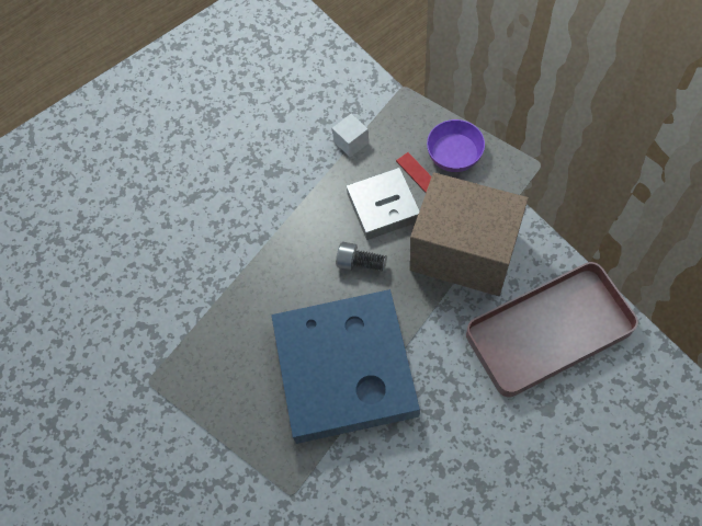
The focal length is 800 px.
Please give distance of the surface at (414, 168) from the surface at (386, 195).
5.9 cm
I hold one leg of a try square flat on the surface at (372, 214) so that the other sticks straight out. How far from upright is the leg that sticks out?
0 deg
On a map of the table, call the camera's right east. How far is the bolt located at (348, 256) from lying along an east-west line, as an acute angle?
14 deg
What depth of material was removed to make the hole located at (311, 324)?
0.6 cm
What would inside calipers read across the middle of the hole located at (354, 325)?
2.1 cm
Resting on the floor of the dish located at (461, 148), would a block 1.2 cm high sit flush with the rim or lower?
yes
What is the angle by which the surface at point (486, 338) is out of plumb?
90 deg
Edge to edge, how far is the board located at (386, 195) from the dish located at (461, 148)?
4.0 cm
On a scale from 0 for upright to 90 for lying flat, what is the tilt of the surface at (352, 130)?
89 deg
